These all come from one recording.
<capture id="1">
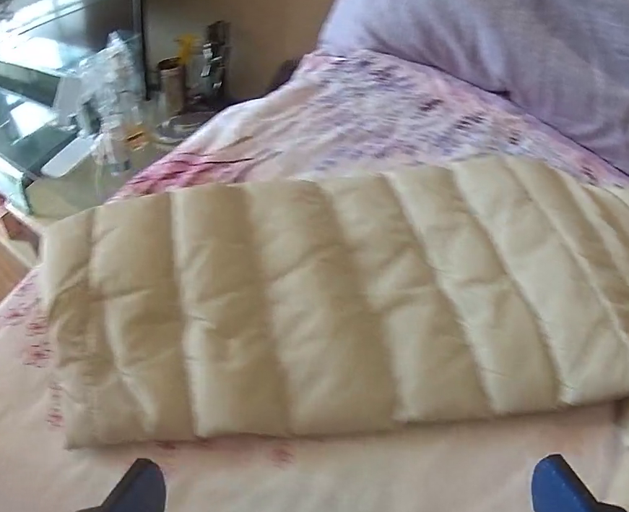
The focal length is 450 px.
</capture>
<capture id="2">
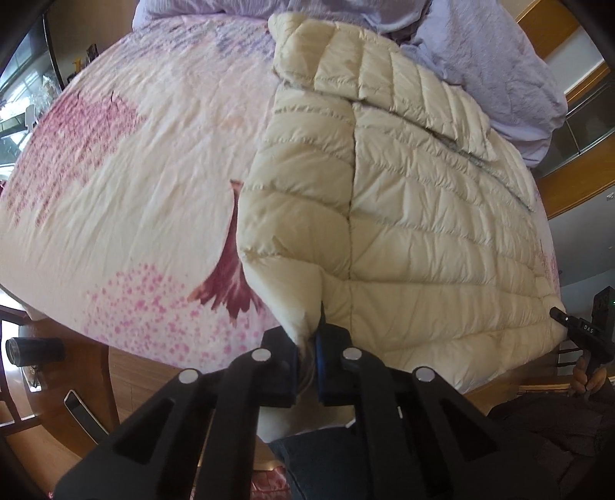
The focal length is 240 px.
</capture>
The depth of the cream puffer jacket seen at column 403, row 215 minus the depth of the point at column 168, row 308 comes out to 1.6 inches.
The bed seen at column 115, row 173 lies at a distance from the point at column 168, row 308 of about 4.8 inches.
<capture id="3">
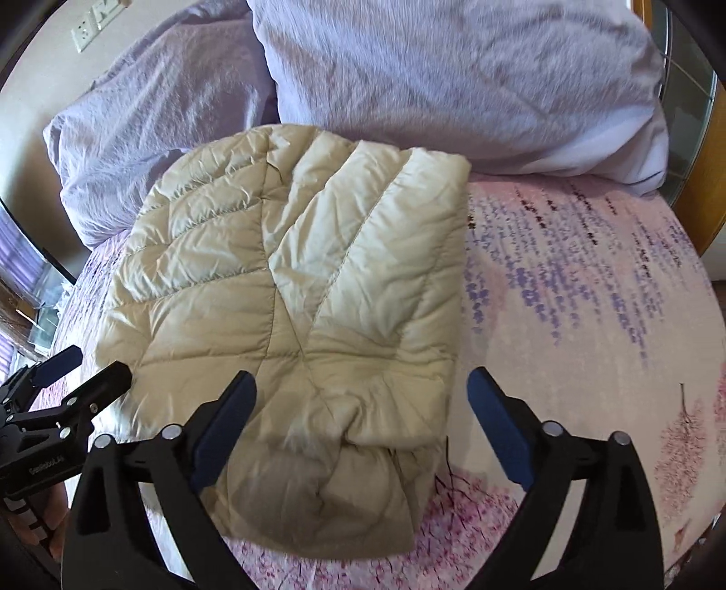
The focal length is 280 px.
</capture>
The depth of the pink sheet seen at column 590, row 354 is 6.9 inches.
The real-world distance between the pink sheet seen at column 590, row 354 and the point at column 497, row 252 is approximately 5.1 inches.
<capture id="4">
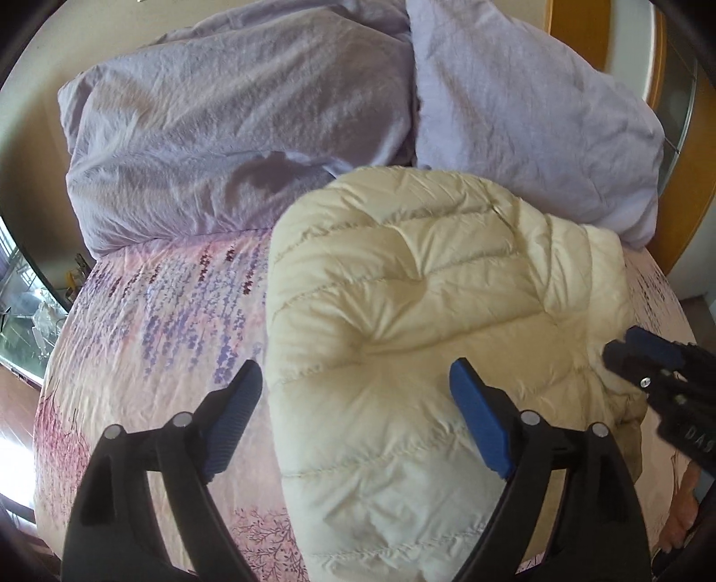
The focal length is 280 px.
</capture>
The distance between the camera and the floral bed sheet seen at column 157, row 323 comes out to 10.0 inches.
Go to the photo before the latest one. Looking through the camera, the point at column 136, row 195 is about 12.6 inches away.
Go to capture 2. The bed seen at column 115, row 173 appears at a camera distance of 5.5 inches.
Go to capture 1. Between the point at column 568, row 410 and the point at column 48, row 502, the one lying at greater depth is the point at column 568, row 410.
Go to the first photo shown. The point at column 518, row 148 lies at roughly 14.4 inches from the camera.
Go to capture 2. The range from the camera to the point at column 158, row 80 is 6.9 inches.
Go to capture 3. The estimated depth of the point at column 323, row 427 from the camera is 4.1 inches.
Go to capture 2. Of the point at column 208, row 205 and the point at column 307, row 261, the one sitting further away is the point at column 208, row 205.
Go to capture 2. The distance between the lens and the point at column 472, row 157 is 9.9 inches.
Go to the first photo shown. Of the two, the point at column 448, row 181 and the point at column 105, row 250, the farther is the point at column 448, row 181.
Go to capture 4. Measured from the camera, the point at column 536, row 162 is 10.5 inches away.
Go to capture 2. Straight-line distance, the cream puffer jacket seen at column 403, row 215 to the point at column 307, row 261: 3.6 inches.
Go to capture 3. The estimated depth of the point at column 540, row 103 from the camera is 8.0 inches.
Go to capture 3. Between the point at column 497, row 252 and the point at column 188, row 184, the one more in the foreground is the point at column 188, row 184.
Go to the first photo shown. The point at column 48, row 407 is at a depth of 7.0 inches.
